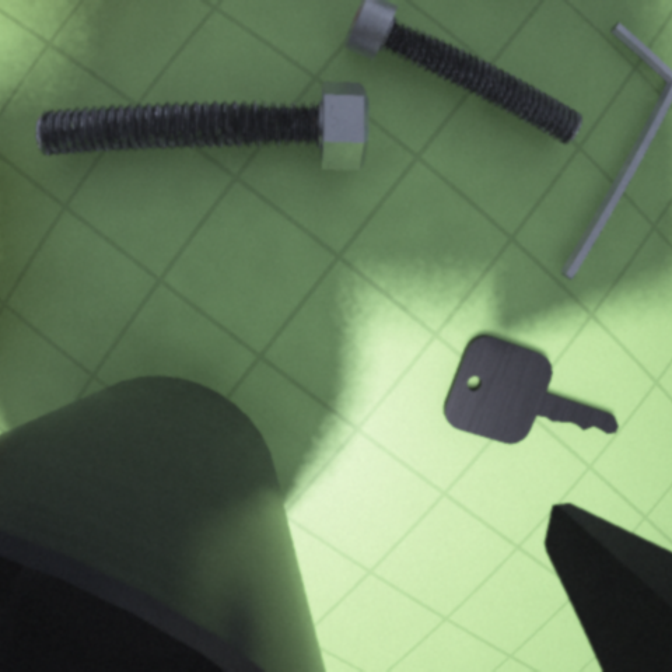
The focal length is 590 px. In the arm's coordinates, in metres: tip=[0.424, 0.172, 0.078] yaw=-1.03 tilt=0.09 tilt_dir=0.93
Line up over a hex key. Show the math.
Hex key: pixel (634, 153)
Spot straight below the gripper: (289, 413)
Offset right in the image: about 0.097 m
Offset up in the image: about 0.071 m
Image right, in the arm's axes = (cos(yaw), sin(yaw)) = (cos(-1.03), sin(-1.03)) = (0.515, -0.857)
Image up, in the arm's axes = (-sin(yaw), cos(yaw)) = (0.857, 0.515)
Move = offset right * image right + offset up * image up = 0.097 * (0.515, -0.857) + 0.071 * (0.857, 0.515) = (0.111, -0.047) m
New position = tip + move = (0.424, 0.172) + (0.111, -0.047) = (0.535, 0.125) m
Distance to move = sqrt(0.111^2 + (-0.047)^2) = 0.121 m
Already lined up (within 0.02 m)? 0.121 >= 0.02, so no
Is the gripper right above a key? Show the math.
Key: pixel (511, 394)
Spot straight below the gripper: (289, 413)
Offset right in the image: about 0.061 m
Offset up in the image: about 0.004 m
Image right, in the arm's axes = (cos(yaw), sin(yaw)) = (cos(-1.03), sin(-1.03)) = (0.515, -0.857)
Image up, in the arm's axes = (-sin(yaw), cos(yaw)) = (0.857, 0.515)
Move = offset right * image right + offset up * image up = 0.061 * (0.515, -0.857) + 0.004 * (0.857, 0.515) = (0.035, -0.050) m
New position = tip + move = (0.424, 0.172) + (0.035, -0.050) = (0.459, 0.122) m
Distance to move = sqrt(0.035^2 + (-0.050)^2) = 0.061 m
Lined up (within 0.02 m)? 0.061 >= 0.02, so no
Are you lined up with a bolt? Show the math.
Bolt: pixel (216, 126)
Spot straight below the gripper: (289, 413)
Offset right in the image: about -0.015 m
Offset up in the image: about 0.073 m
Image right, in the arm's axes = (cos(yaw), sin(yaw)) = (cos(-1.03), sin(-1.03)) = (0.515, -0.857)
Image up, in the arm's axes = (-sin(yaw), cos(yaw)) = (0.857, 0.515)
Move = offset right * image right + offset up * image up = -0.015 * (0.515, -0.857) + 0.073 * (0.857, 0.515) = (0.055, 0.050) m
New position = tip + move = (0.424, 0.172) + (0.055, 0.050) = (0.479, 0.222) m
Distance to move = sqrt(0.055^2 + 0.050^2) = 0.074 m
Lined up (within 0.02 m)? 0.074 >= 0.02, so no
